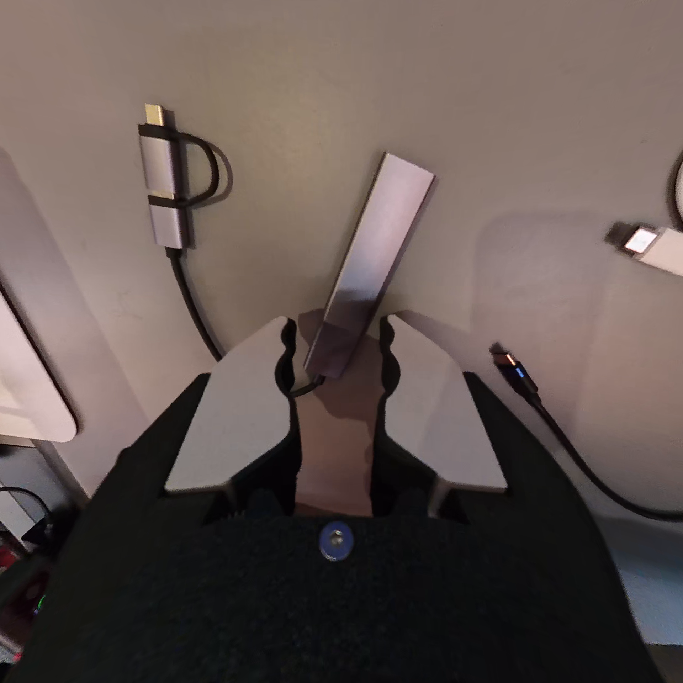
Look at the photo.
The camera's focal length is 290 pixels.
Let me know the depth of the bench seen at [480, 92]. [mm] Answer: 101 mm.
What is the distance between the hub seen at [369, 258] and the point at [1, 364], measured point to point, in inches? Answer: 11.2 in.
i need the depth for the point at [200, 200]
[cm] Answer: 12.9 cm.
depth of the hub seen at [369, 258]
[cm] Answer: 12.4 cm.
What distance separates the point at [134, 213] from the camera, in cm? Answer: 14.6 cm.
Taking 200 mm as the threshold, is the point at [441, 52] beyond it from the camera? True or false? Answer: False.
